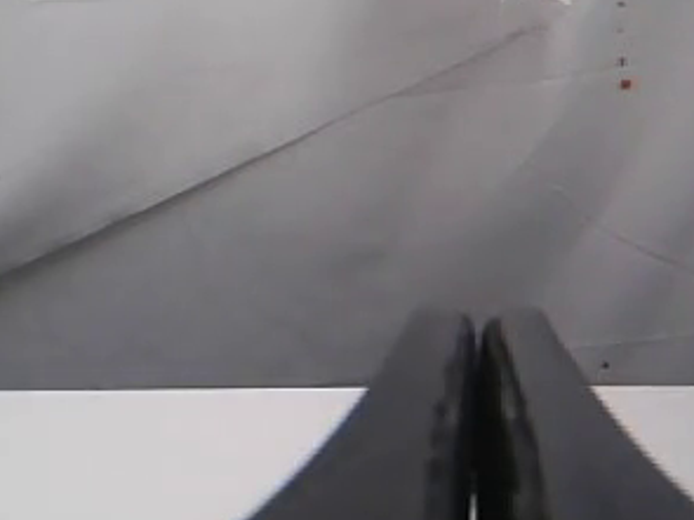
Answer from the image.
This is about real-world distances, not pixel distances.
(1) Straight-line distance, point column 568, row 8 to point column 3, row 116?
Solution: Around 47 cm.
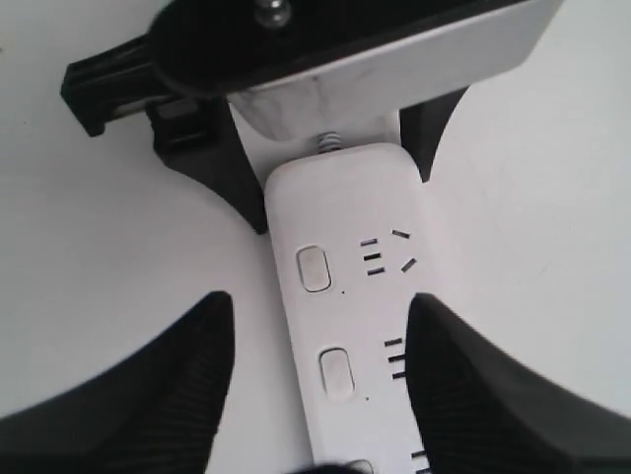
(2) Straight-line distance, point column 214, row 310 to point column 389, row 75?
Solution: Around 6 cm.
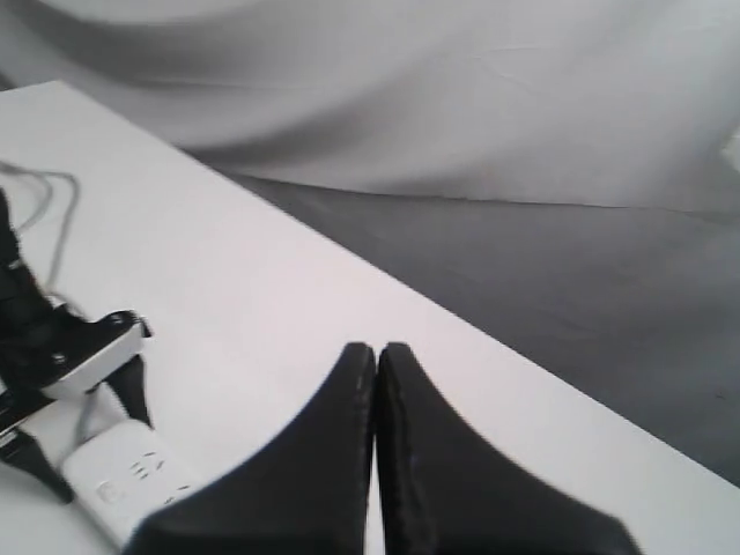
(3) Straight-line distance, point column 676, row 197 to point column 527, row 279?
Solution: Around 26 cm.
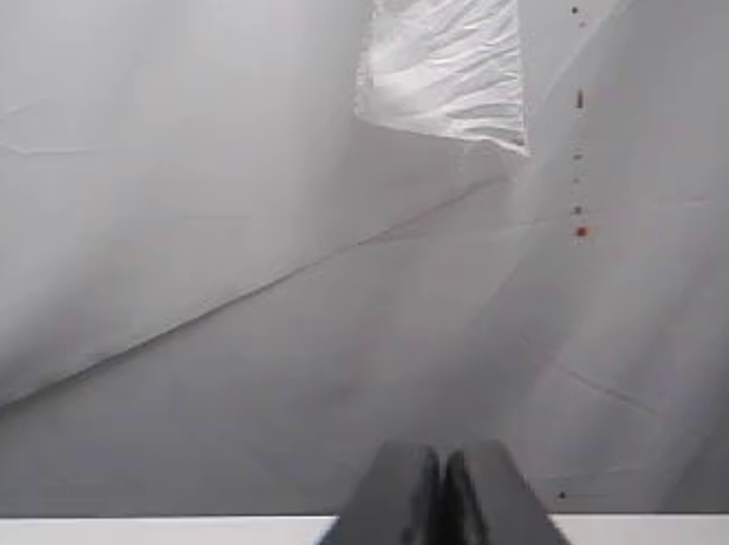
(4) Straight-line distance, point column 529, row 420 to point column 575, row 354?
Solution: Around 8 cm.
